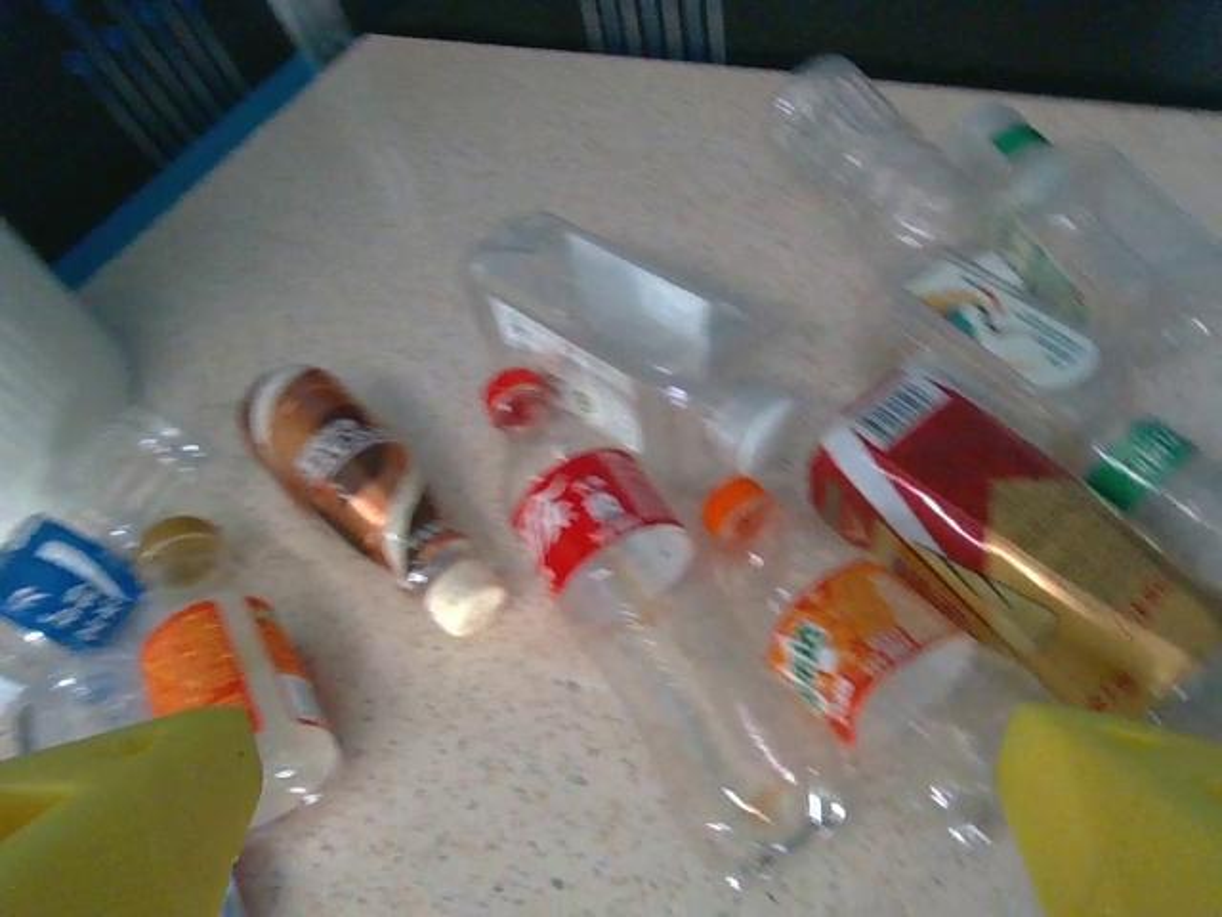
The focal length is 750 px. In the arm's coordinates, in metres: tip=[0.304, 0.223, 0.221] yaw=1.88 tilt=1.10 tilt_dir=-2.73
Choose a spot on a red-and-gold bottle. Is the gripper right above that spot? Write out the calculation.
Red-and-gold bottle: pixel (993, 543)
Going straight down, the gripper lands at: (743, 911)
Gap right in the picture ≈ 0.096 m
Gap up in the picture ≈ 0.098 m
Picture right, in the arm's axes = (cos(yaw), sin(yaw)) = (cos(1.88), sin(1.88)) = (-0.304, 0.953)
Picture up, in the arm's axes = (-sin(yaw), cos(yaw)) = (-0.953, -0.304)
Move = gap right × picture right + gap up × picture up = 0.096 × (-0.304, 0.953) + 0.098 × (-0.953, -0.304) = (-0.123, 0.062) m
Target = tip + move = (0.304, 0.223) + (-0.123, 0.062) = (0.181, 0.285) m
Length of the move = √((-0.123)² + 0.062²) = 0.138 m
Lined up (within 0.02 m)? 0.138 ≥ 0.02, so no
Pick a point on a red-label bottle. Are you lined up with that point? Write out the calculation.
Red-label bottle: pixel (602, 526)
Going straight down, the gripper lands at: (743, 911)
Gap right in the picture ≈ -0.037 m
Gap up in the picture ≈ 0.123 m
Picture right, in the arm's axes = (cos(yaw), sin(yaw)) = (cos(1.88), sin(1.88)) = (-0.304, 0.953)
Picture up, in the arm's axes = (-sin(yaw), cos(yaw)) = (-0.953, -0.304)
Move = gap right × picture right + gap up × picture up = -0.037 × (-0.304, 0.953) + 0.123 × (-0.953, -0.304) = (-0.106, -0.073) m
Target = tip + move = (0.304, 0.223) + (-0.106, -0.073) = (0.198, 0.150) m
Length of the move = √((-0.106)² + (-0.073)²) = 0.129 m
Lined up (within 0.02 m)? 0.129 ≥ 0.02, so no
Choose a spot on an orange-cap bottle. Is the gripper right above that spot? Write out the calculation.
Orange-cap bottle: pixel (841, 642)
Going straight down, the gripper lands at: (743, 911)
Gap right in the picture ≈ 0.043 m
Gap up in the picture ≈ 0.071 m
Picture right, in the arm's axes = (cos(yaw), sin(yaw)) = (cos(1.88), sin(1.88)) = (-0.304, 0.953)
Picture up, in the arm's axes = (-sin(yaw), cos(yaw)) = (-0.953, -0.304)
Move = gap right × picture right + gap up × picture up = 0.043 × (-0.304, 0.953) + 0.071 × (-0.953, -0.304) = (-0.081, 0.019) m
Target = tip + move = (0.304, 0.223) + (-0.081, 0.019) = (0.223, 0.242) m
Length of the move = √((-0.081)² + 0.019²) = 0.083 m
Lined up (within 0.02 m)? 0.083 ≥ 0.02, so no
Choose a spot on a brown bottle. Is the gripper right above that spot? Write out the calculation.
Brown bottle: pixel (344, 467)
Going straight down, the gripper lands at: (743, 911)
Gap right in the picture ≈ -0.158 m
Gap up in the picture ≈ 0.171 m
Picture right, in the arm's axes = (cos(yaw), sin(yaw)) = (cos(1.88), sin(1.88)) = (-0.304, 0.953)
Picture up, in the arm's axes = (-sin(yaw), cos(yaw)) = (-0.953, -0.304)
Move = gap right × picture right + gap up × picture up = -0.158 × (-0.304, 0.953) + 0.171 × (-0.953, -0.304) = (-0.115, -0.203) m
Target = tip + move = (0.304, 0.223) + (-0.115, -0.203) = (0.189, 0.020) m
Length of the move = √((-0.115)² + (-0.203)²) = 0.233 m
Lined up (within 0.02 m)? 0.233 ≥ 0.02, so no
